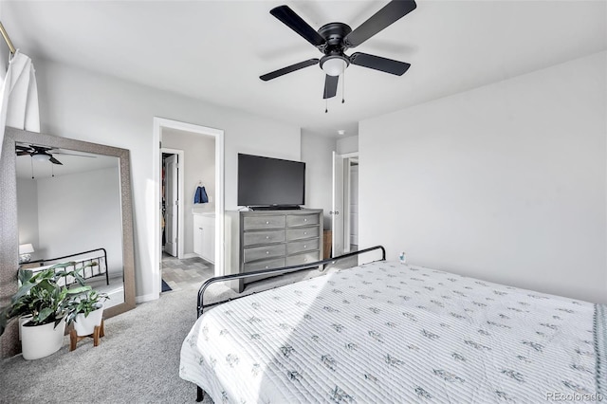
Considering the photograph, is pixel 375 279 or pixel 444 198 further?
pixel 444 198

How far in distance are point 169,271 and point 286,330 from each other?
3593mm

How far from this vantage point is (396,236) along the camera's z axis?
3.54m

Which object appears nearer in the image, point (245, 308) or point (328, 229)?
point (245, 308)

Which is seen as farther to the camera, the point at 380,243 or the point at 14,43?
the point at 380,243

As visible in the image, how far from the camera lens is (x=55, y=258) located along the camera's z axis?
2180mm

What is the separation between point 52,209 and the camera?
88.0 inches

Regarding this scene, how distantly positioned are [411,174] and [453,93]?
3.55ft

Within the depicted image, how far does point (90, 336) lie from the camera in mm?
2018

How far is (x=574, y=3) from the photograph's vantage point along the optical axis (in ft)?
5.39

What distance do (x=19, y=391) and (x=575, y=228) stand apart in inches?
173

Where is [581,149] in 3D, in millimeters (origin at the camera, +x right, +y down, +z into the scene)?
(2540, -480, 2262)

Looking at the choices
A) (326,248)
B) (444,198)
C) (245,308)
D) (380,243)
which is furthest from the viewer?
(326,248)

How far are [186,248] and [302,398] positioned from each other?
188 inches

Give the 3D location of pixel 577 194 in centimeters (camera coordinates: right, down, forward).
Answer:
(251, -7, 228)

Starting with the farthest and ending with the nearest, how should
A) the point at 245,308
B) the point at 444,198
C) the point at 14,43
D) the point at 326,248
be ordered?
the point at 326,248 > the point at 444,198 > the point at 14,43 > the point at 245,308

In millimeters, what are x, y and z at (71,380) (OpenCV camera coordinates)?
(-1502, 1158, 1605)

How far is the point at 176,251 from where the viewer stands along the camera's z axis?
4.93m

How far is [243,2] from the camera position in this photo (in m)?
1.63

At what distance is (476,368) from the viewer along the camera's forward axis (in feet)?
3.00

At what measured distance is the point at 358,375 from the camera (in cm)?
87

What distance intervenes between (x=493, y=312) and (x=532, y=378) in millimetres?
603

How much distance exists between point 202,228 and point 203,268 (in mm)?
774
